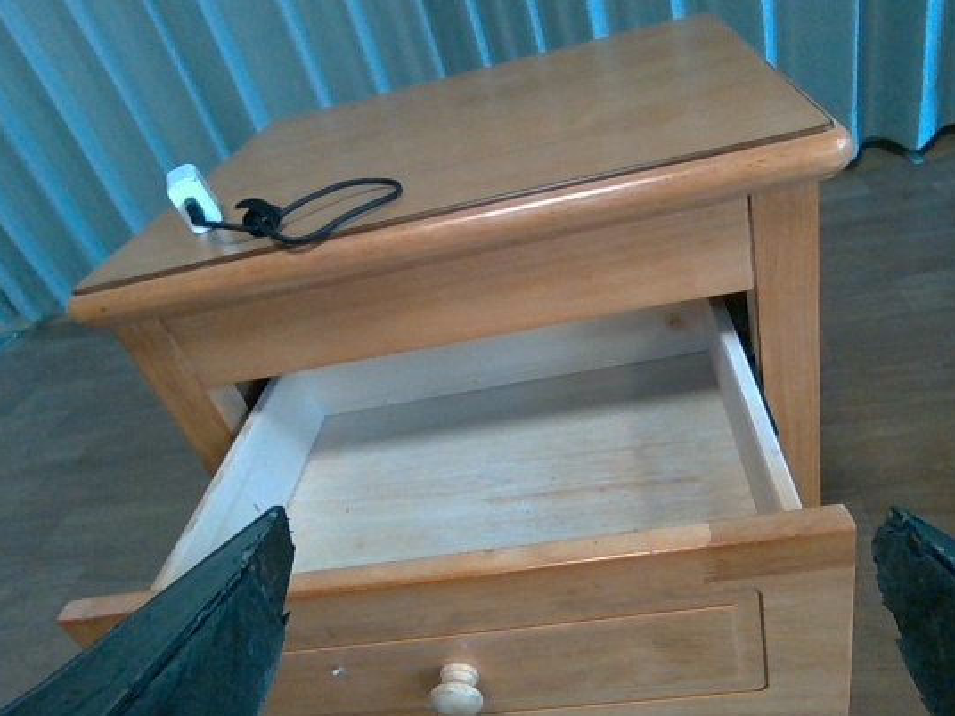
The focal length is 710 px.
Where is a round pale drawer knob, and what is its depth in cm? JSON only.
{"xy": [457, 699], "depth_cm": 32.2}
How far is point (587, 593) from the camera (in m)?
0.301
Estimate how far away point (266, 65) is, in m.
1.382
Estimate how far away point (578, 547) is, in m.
0.298
